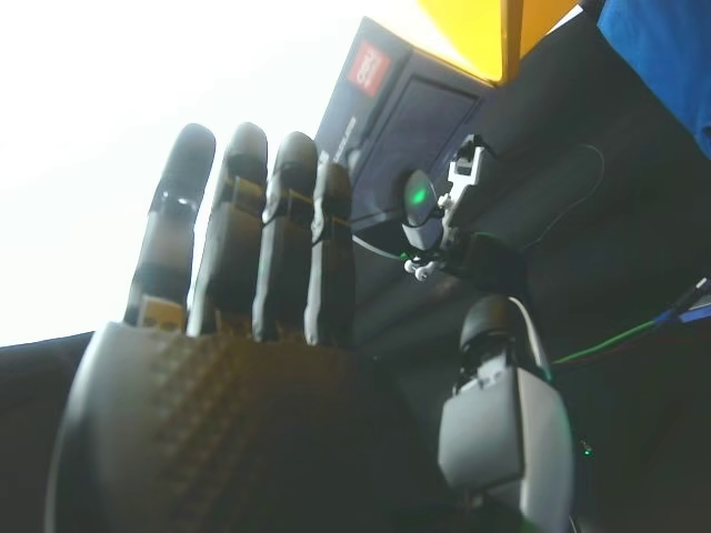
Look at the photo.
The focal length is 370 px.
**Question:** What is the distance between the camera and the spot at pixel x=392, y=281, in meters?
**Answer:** 0.825 m

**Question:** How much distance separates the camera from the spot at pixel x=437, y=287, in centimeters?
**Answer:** 77.7 cm

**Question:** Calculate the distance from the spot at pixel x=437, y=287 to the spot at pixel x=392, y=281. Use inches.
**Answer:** 4.0 in

